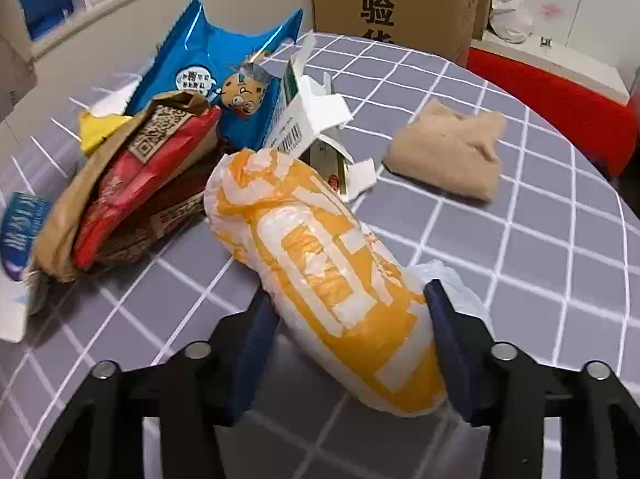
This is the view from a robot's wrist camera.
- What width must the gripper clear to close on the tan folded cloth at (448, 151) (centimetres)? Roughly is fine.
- 6 centimeters.
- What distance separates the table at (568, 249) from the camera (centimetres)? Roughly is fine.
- 15 centimeters.
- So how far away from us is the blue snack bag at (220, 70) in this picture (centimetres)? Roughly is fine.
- 14 centimeters.
